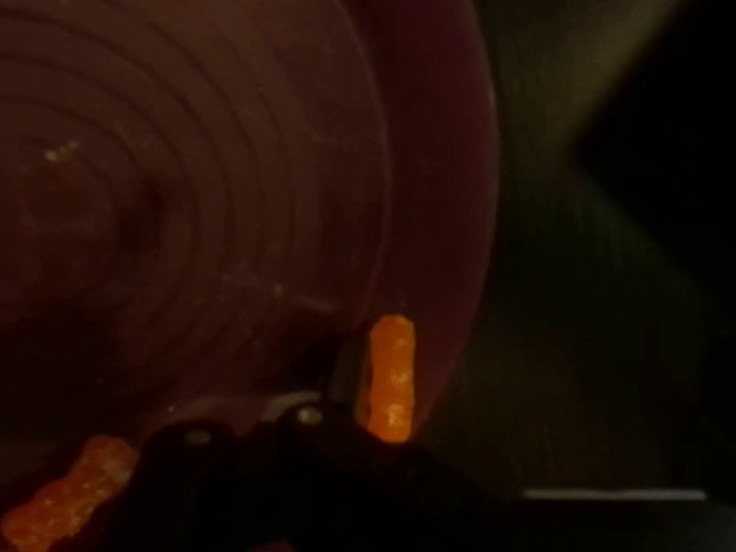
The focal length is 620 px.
Prompt: distance from camera to the spot at pixel column 13, row 431? Tell me briefly.
Response: Maybe 13.3 cm.

Prompt: Which sits closer to the camera, the spot at pixel column 529, row 356 or the red-orange candy at column 69, row 495, in this frame? Answer in a sentence.
Response: The red-orange candy at column 69, row 495 is closer to the camera.

Prompt: Is the orange candy at column 391, row 381 nearer than 9.1 cm to the camera or not?
Response: no

Prompt: the depth at the spot at pixel column 479, row 48? Answer in a sentence.
Response: It's roughly 14.9 cm from the lens.

Prompt: Going by depth from the camera, is the spot at pixel column 12, row 76 the nearer one relative to the spot at pixel column 601, row 115?
Response: yes

Prompt: depth from camera for the spot at pixel column 596, row 287
Tell me briefly.
Response: Looks like 19.6 cm.

